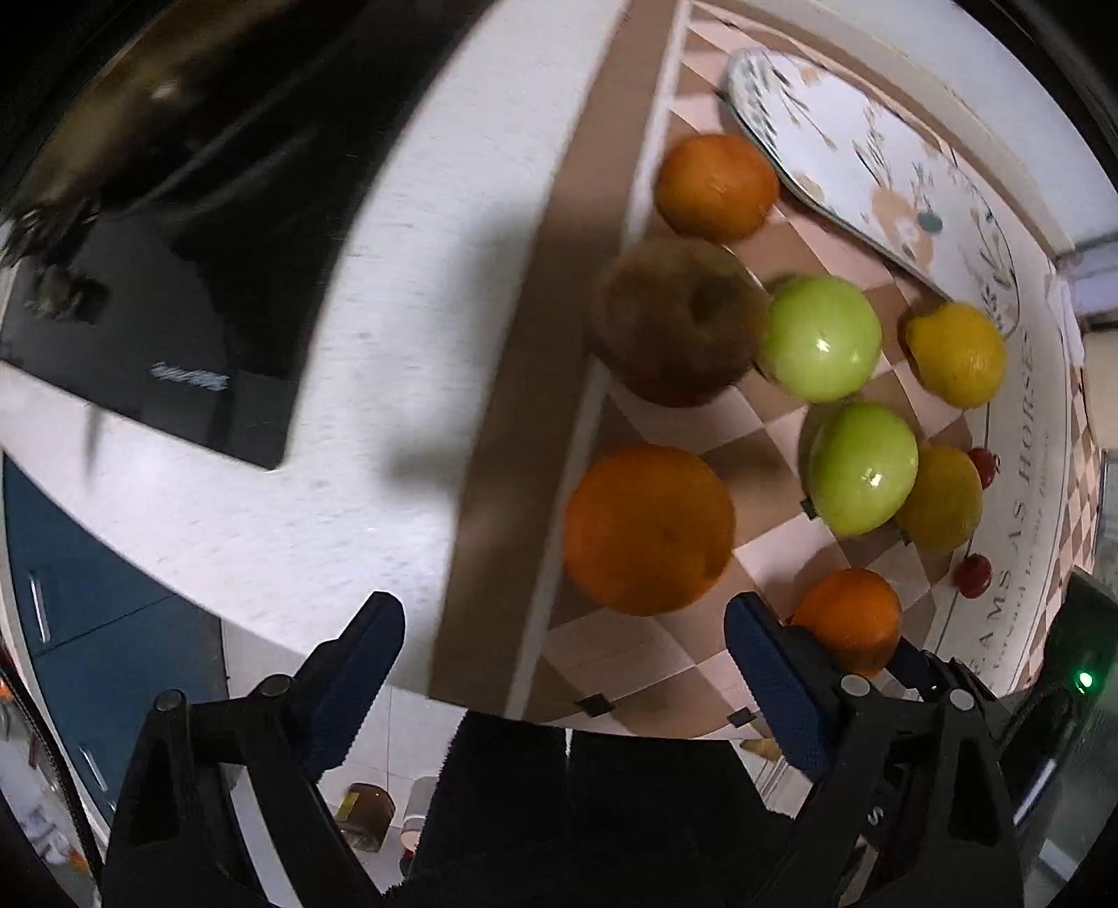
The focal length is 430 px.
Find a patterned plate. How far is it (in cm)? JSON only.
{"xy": [829, 168], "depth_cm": 17.0}
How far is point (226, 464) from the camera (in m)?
0.172
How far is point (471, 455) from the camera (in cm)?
17.7
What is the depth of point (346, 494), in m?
0.176
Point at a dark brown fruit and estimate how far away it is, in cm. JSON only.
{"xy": [677, 313], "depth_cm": 12.8}
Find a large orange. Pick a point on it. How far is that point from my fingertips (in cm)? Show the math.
Where the fingertips would meet: at (560, 585), depth ≈ 13.1 cm
Large orange: at (650, 515), depth ≈ 14.0 cm
Ahead = object depth − fingertip depth = 14.0 − 13.1 = 0.9 cm
Right of the fingertips ≈ 3.0 cm
Down from the fingertips ≈ -2.1 cm
Distance = √(ahead² + right² + down²) = √(0.9² + 3.0² + (-2.1)²) = 3.8 cm
